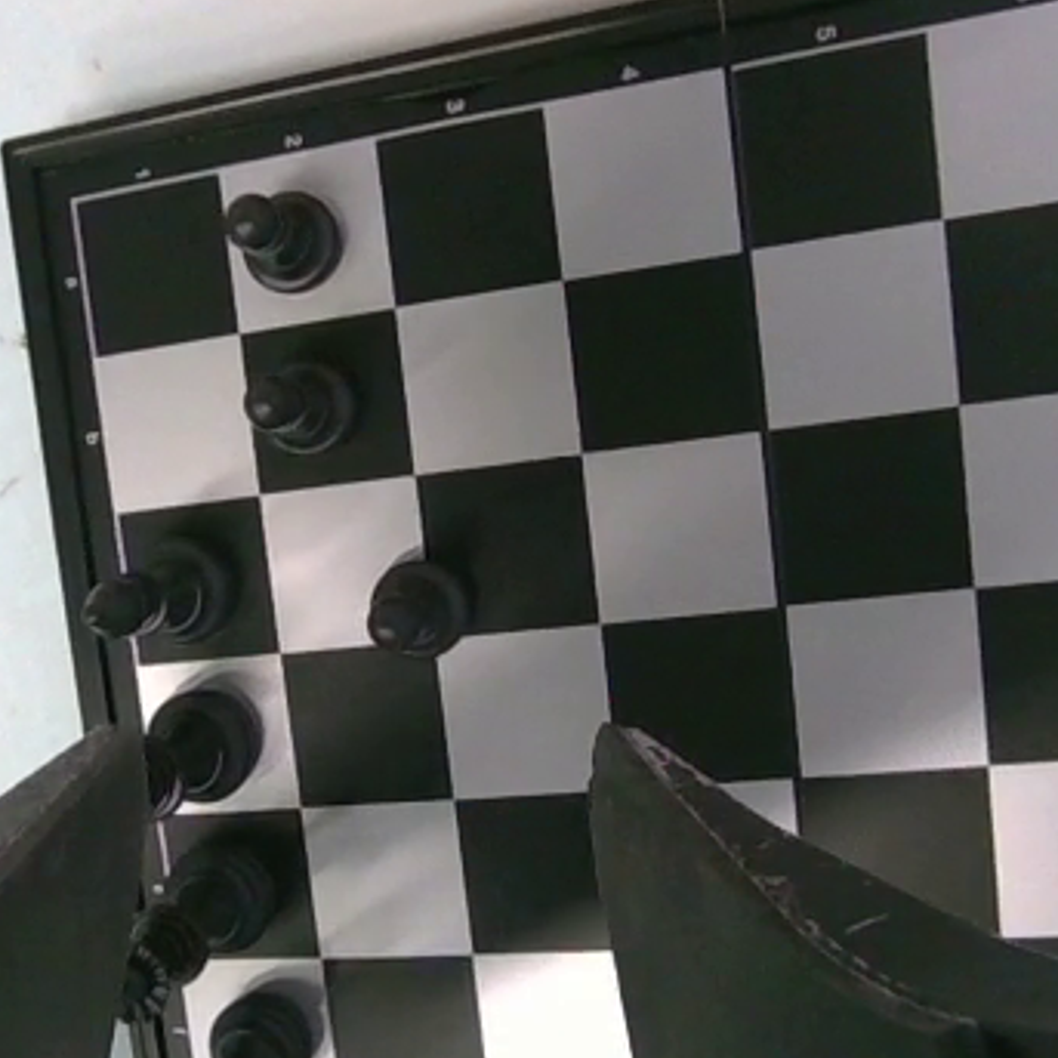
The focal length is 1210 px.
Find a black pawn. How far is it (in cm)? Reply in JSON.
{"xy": [417, 612], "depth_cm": 25.0}
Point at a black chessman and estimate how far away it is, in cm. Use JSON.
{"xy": [288, 232], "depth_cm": 24.2}
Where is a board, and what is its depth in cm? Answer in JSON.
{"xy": [843, 343], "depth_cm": 23.4}
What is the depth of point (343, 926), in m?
0.27
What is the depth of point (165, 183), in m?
0.26
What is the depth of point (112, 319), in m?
0.27
